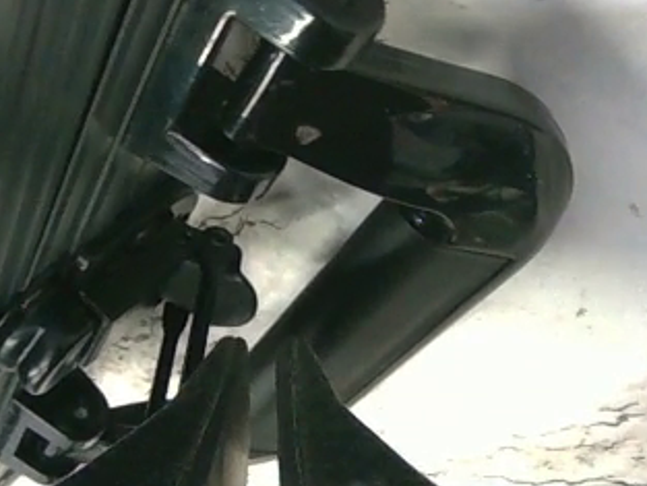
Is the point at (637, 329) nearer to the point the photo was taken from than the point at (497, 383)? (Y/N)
Y
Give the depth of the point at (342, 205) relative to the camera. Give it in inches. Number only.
6.4
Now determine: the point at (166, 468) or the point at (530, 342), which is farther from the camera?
point at (530, 342)
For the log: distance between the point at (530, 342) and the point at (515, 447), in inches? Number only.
1.2
